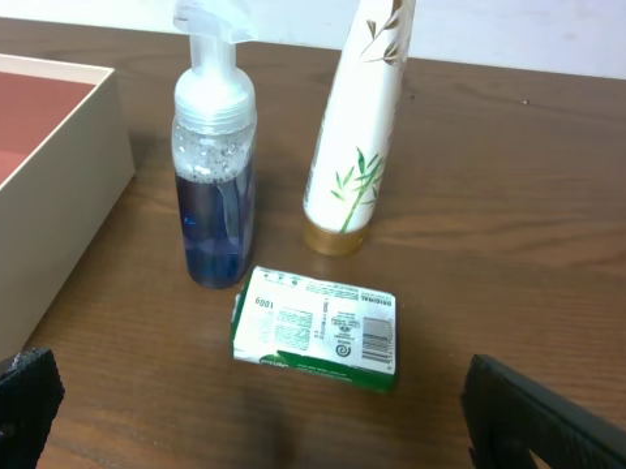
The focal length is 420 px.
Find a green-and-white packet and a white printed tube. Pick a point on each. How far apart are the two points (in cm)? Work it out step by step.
Green-and-white packet: pixel (314, 326), depth ≈ 23.3 cm
White printed tube: pixel (357, 121), depth ≈ 23.1 cm
Gap across the image ≈ 11.5 cm
Depth gap = 23.3 − 23.1 = 0.2 cm
Total distance = √(gap across the image² + depth gap²) = √(11.5² + 0.2²) = 11.5 cm
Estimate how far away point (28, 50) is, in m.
0.53
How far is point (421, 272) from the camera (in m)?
0.30
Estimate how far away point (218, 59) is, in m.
0.18
